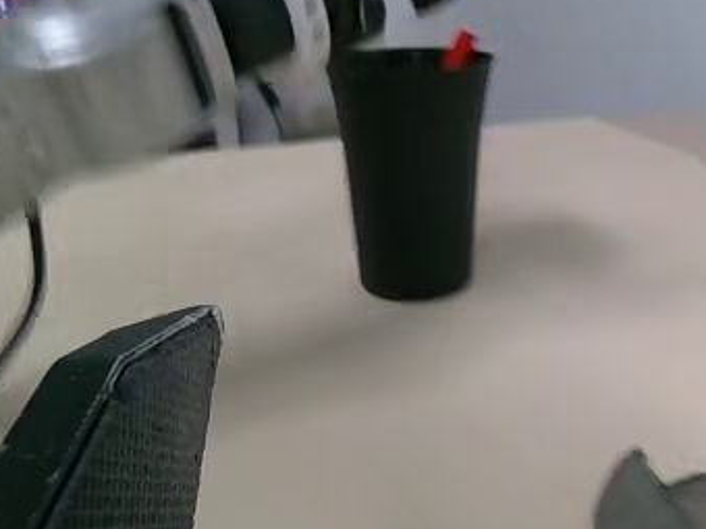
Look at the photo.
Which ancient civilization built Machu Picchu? The Inca
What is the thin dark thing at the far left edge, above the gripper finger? A black cable
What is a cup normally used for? Holding drinks
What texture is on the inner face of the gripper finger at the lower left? It has a fine, grid-like ribbed texture.
Which has the larger depth value, the spot at 497,274 or the spot at 588,527? Answer in a sentence. The spot at 497,274 is deeper.
